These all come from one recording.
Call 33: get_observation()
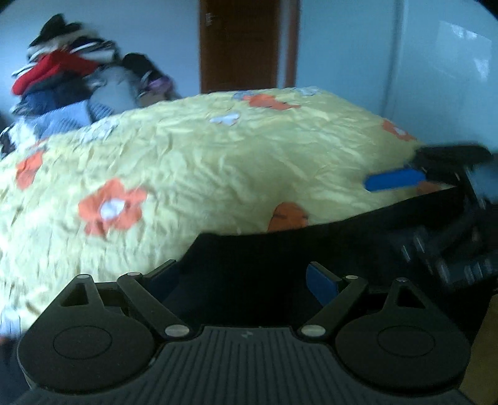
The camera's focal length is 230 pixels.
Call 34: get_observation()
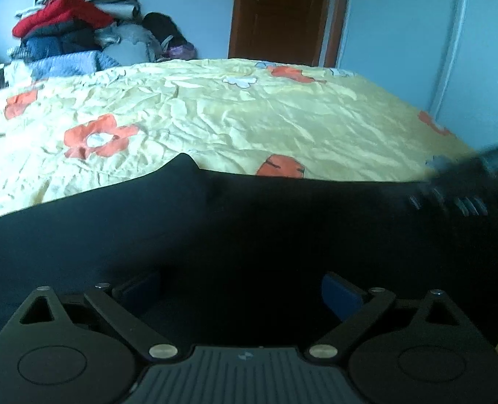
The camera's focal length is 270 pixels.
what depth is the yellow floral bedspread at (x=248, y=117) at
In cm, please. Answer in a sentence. The estimated depth of the yellow floral bedspread at (x=248, y=117) from the camera is 33.6 centimeters.
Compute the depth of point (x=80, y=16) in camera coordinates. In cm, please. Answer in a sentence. Looking through the camera, point (x=80, y=16) is about 112.5 centimeters away.
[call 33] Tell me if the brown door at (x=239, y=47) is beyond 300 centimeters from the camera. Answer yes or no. No.
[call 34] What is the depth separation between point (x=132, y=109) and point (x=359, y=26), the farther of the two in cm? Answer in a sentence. Measured from the camera, point (x=359, y=26) sits behind point (x=132, y=109) by 75.4 centimeters.
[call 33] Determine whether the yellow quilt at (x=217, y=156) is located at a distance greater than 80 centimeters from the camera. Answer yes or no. No.
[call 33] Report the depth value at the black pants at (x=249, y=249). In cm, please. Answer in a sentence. The black pants at (x=249, y=249) has a depth from the camera of 19.6 centimeters.
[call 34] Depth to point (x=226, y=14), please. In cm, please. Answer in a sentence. The camera is separated from point (x=226, y=14) by 193.2 centimeters.
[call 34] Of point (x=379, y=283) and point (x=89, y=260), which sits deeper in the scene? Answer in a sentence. Of the pair point (x=379, y=283) and point (x=89, y=260), the one farther out is point (x=379, y=283).
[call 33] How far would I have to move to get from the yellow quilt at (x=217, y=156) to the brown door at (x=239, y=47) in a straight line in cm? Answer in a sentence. The 3D distance between the yellow quilt at (x=217, y=156) and the brown door at (x=239, y=47) comes to 227.8 centimeters.
